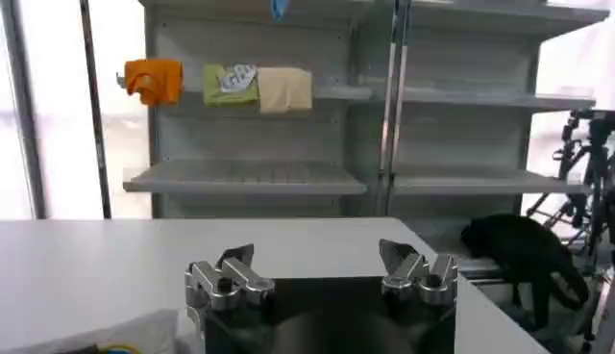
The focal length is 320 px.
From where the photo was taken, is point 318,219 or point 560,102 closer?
point 318,219

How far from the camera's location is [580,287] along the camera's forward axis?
1.134 metres

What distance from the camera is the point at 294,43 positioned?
1.477 metres

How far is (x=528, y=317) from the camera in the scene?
1.266 meters

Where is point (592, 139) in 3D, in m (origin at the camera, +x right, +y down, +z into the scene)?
(1.317, -0.201, 1.475)

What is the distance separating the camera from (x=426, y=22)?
1.411 m

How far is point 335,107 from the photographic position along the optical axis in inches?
60.56

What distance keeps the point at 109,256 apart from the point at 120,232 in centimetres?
9.5

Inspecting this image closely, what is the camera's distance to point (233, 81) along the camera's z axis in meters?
1.110

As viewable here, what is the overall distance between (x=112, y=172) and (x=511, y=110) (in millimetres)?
2145

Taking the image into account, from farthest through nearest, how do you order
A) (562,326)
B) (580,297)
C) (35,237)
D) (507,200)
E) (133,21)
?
(507,200) → (133,21) → (562,326) → (580,297) → (35,237)

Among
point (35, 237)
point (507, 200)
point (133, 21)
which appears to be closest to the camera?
point (35, 237)

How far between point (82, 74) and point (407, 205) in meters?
1.791

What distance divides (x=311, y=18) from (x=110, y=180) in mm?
1339

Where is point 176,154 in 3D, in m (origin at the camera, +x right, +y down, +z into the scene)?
(-0.642, -0.136, 1.509)

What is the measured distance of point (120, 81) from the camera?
3.653 ft

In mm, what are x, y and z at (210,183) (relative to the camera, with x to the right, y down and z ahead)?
(-372, 1, 1178)

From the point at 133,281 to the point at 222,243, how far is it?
0.154m

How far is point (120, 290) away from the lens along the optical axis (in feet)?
1.318

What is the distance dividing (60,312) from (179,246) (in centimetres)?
19.0

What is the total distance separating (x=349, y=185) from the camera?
4.120ft

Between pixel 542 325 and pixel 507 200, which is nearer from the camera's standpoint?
pixel 542 325

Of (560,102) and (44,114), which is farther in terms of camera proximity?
(44,114)
